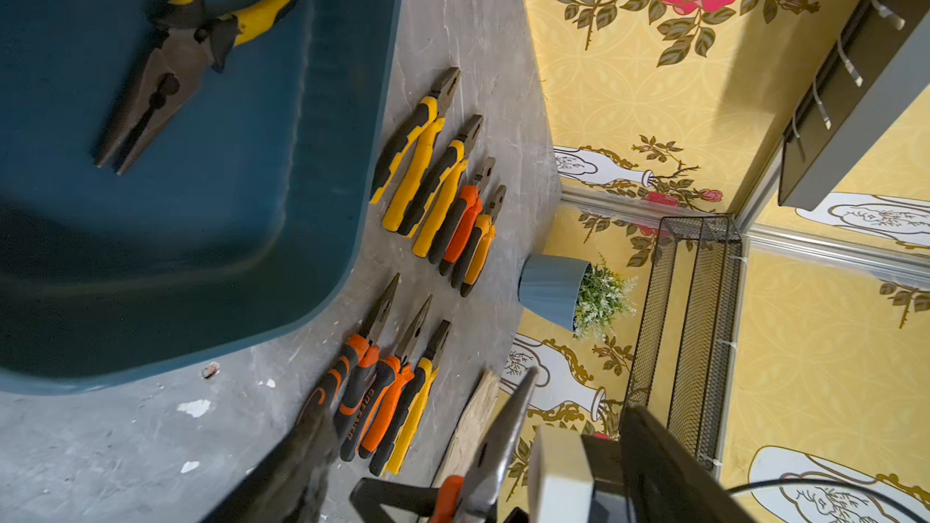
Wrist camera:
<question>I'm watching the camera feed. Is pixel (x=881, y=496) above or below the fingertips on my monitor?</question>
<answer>Below.</answer>
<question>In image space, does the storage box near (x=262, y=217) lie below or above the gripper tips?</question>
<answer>Above.</answer>
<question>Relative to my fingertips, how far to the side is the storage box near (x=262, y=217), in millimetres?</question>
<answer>137 millimetres left.</answer>
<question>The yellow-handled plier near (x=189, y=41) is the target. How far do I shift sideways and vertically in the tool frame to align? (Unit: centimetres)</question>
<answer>13.7 centimetres left, then 7.8 centimetres up.</answer>
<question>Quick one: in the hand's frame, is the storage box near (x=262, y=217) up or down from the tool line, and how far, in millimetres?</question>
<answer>21 millimetres down.</answer>
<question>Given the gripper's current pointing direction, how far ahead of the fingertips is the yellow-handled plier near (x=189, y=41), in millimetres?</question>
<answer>132 millimetres.</answer>
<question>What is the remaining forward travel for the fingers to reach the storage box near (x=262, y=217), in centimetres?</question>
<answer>15.2 centimetres.</answer>
